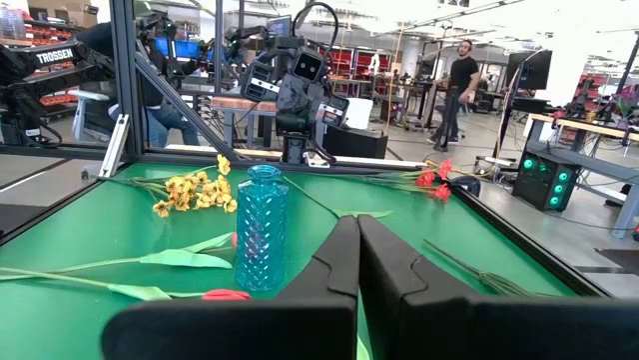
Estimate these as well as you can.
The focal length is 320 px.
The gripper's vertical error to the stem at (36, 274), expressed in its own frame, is 15.2 centimetres down.
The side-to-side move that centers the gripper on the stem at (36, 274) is 29.8 centimetres left.
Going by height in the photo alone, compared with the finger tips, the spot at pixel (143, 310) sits lower.
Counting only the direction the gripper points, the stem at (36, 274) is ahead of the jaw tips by 17.6 centimetres.
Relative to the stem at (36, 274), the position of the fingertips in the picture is higher.
